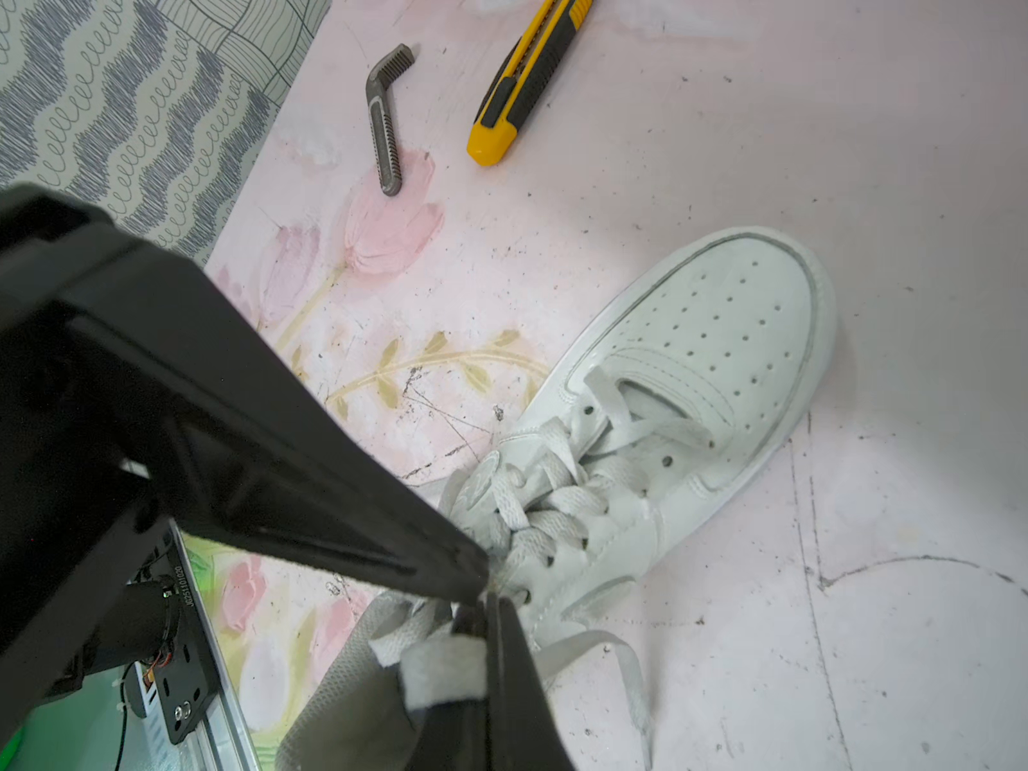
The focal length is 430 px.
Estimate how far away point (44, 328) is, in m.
0.063
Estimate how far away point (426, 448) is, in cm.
29.6
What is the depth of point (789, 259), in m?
0.159
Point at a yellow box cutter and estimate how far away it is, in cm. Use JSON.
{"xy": [527, 70], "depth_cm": 28.0}
